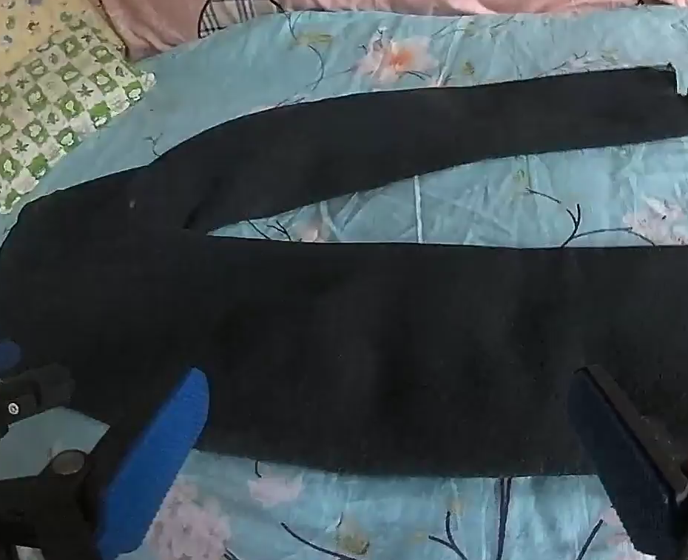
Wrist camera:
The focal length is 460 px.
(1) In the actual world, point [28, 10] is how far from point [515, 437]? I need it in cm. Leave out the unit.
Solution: 99.2
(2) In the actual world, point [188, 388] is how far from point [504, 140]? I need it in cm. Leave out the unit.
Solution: 28.3
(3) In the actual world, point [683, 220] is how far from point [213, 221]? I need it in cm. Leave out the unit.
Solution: 33.3
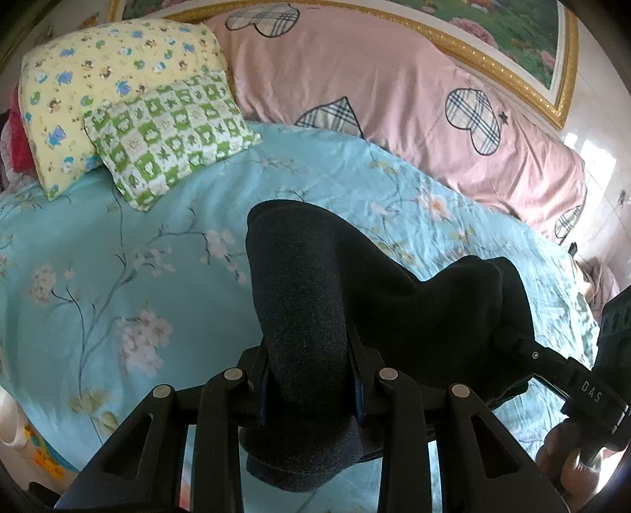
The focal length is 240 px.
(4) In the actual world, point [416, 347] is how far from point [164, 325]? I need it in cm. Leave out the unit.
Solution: 21.9
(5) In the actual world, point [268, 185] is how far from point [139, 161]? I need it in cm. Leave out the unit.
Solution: 23.6
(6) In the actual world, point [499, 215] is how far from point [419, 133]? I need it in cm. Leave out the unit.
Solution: 33.2
